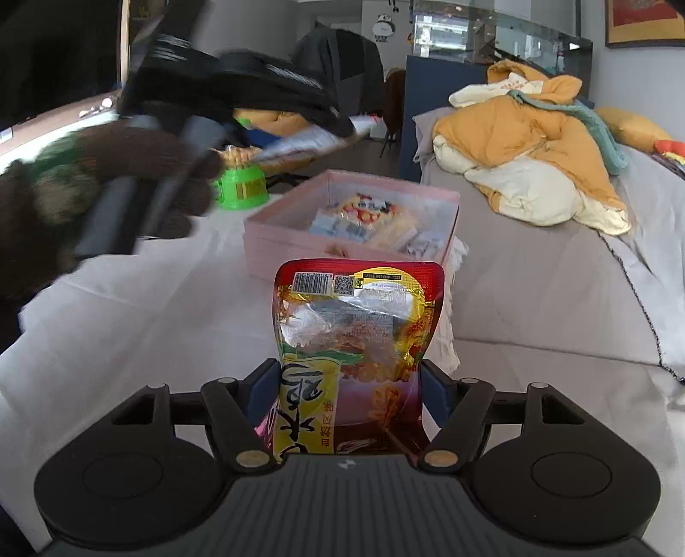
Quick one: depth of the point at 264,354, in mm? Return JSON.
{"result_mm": 252}

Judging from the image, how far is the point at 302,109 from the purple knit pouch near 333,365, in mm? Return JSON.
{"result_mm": null}

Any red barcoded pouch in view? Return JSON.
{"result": true}

